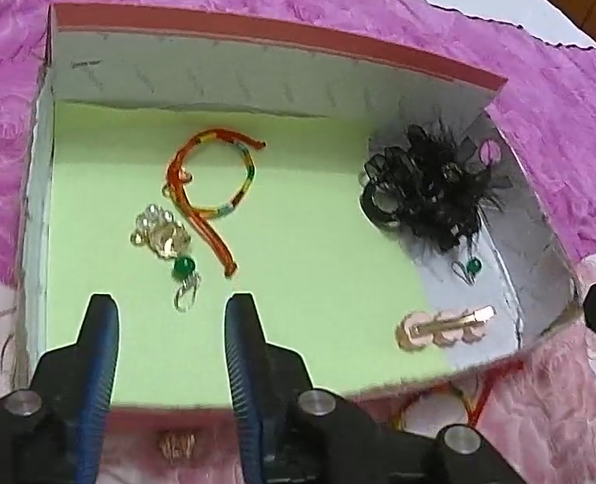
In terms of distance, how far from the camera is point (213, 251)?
0.23m

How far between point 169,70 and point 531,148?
341 millimetres

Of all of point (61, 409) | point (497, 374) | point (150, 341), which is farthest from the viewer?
point (497, 374)

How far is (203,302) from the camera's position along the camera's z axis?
21.1 cm

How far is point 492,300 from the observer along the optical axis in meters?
0.28

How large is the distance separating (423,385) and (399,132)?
0.18 meters

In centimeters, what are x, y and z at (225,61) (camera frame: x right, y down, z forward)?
(-3.3, -8.9, 22.5)

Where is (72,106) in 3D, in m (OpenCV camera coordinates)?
(-0.113, -0.069, 0.219)

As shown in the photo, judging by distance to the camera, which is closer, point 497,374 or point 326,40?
point 326,40

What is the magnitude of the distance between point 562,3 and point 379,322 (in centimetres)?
207.1

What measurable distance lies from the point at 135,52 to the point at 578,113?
56.1cm

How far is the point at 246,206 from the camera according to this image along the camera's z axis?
252 millimetres

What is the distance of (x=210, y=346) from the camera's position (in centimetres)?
20.1

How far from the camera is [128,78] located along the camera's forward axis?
217 mm

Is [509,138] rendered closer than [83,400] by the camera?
No

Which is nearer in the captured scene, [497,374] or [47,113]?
[47,113]

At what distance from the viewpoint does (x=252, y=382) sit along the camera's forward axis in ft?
0.29

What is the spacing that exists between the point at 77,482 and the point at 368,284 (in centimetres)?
20.4

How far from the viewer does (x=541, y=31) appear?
2.468 feet

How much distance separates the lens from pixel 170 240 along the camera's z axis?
0.719ft

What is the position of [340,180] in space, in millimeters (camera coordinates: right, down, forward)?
(26, -36, 289)

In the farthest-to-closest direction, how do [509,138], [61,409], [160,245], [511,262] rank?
[509,138], [511,262], [160,245], [61,409]

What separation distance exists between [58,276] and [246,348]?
130 mm
